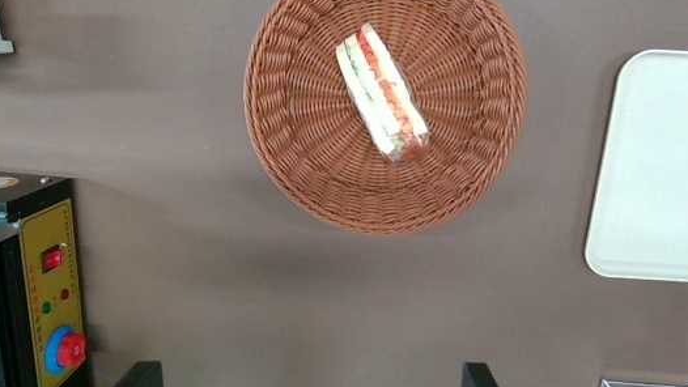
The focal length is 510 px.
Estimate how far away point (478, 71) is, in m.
0.550
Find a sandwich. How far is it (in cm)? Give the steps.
Position in the image: (381, 93)
Opposite edges: (356, 104), (403, 81)
Size in pixels = sqrt((403 - 356)^2 + (104 - 81)^2) = 52 px
Physical size ≈ 5.0 cm
Distance from the camera = focal length * physical size / size in pixels = 510 * 5.0 / 52 = 49.0 cm
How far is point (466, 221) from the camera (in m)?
0.616
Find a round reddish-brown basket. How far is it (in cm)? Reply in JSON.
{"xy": [298, 149], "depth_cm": 58.6}
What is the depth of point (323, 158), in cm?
59.1
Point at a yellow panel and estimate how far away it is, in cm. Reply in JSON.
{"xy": [50, 306], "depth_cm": 60.0}
